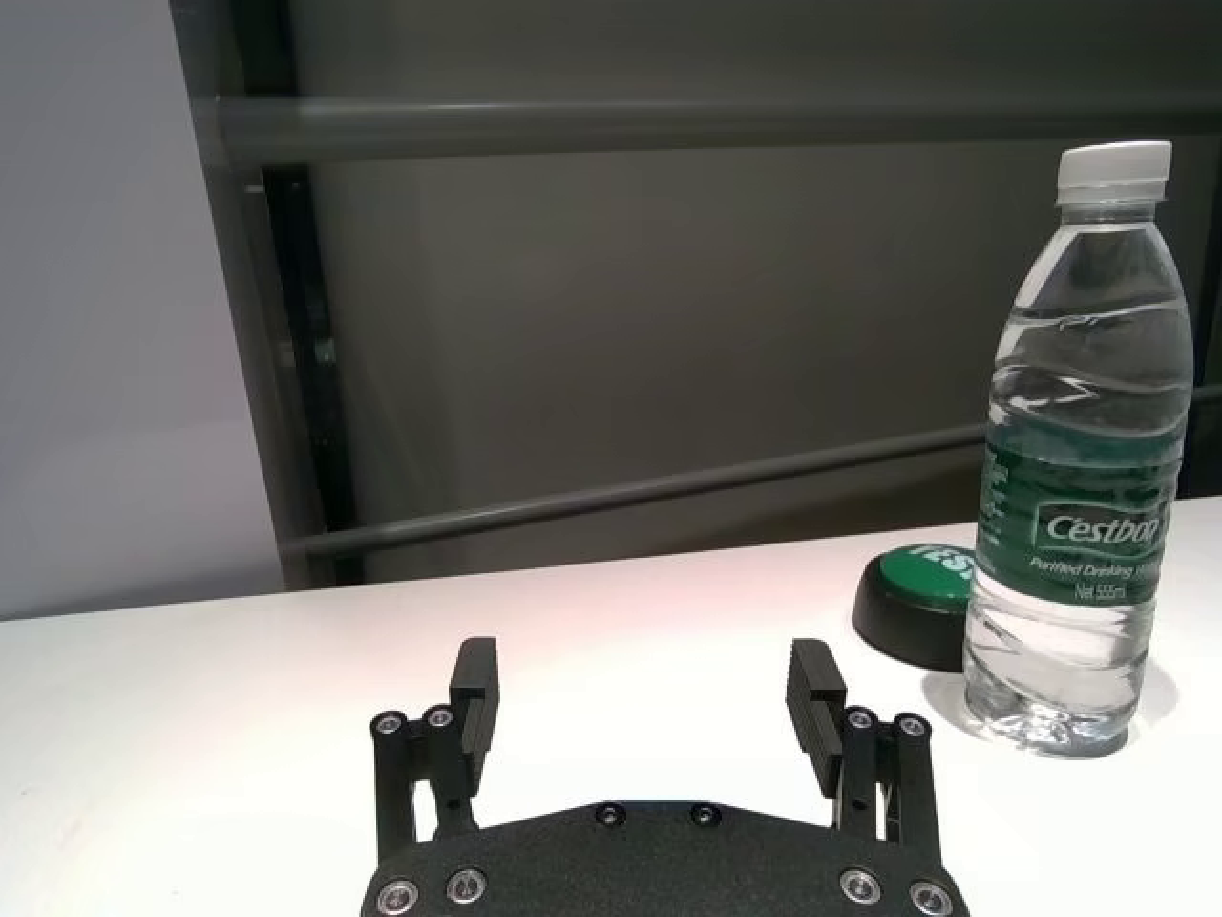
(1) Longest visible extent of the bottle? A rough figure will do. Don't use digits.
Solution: Twenty-two centimetres
